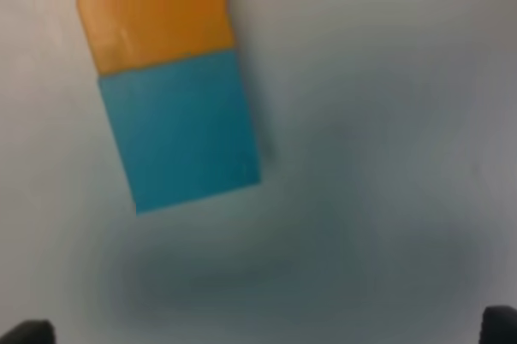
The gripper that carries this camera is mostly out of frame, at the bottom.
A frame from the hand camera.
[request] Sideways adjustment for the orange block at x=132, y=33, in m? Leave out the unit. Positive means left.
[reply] +0.034
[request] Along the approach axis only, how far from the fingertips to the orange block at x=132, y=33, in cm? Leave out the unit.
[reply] 6.3
